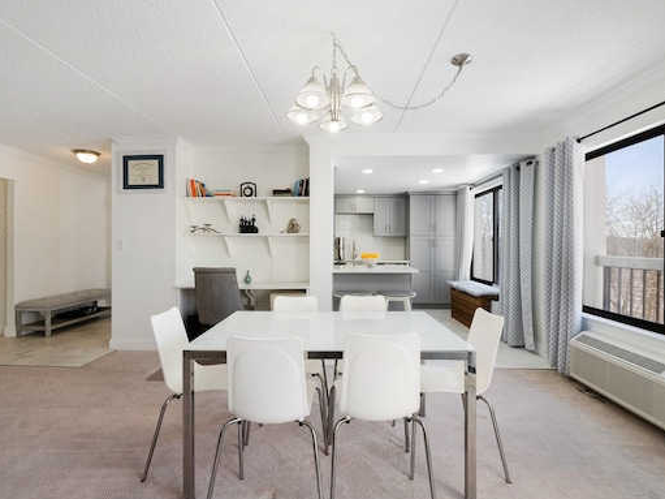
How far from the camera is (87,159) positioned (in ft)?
15.6

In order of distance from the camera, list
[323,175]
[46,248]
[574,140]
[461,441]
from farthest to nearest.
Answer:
[46,248], [323,175], [574,140], [461,441]

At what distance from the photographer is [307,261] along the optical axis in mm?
4762

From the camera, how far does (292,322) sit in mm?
2293

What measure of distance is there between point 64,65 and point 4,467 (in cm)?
247

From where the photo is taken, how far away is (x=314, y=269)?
4258mm

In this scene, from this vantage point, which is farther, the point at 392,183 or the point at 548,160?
the point at 392,183

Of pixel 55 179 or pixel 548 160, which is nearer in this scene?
pixel 548 160

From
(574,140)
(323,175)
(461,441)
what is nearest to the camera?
(461,441)

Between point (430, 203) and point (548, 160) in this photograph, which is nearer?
point (548, 160)

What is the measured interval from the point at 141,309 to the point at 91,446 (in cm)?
235

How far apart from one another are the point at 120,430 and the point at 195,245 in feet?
8.85

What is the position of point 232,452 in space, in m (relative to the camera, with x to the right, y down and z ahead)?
(-0.58, 1.17, 2.17)

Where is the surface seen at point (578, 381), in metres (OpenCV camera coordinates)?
(2.12, 1.14, 3.26)

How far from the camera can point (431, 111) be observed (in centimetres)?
347

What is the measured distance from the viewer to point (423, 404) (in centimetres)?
264

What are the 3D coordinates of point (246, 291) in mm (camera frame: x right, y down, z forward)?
(-1031, 503, 4534)

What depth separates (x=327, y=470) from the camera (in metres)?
2.03

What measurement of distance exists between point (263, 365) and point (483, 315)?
1.36m

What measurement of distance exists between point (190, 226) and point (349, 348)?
3684 millimetres

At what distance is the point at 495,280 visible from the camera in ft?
19.2

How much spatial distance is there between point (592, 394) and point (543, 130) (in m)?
2.63

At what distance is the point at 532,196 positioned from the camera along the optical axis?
4.22m
